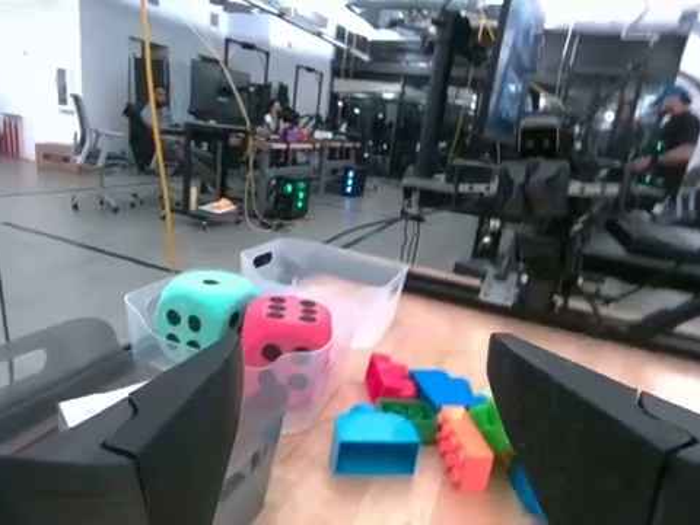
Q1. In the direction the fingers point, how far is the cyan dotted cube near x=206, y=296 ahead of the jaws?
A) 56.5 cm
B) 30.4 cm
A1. B

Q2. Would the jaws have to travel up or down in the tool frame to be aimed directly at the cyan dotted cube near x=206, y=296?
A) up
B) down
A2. B

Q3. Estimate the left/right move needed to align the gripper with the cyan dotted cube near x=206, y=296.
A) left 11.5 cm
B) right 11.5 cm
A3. A

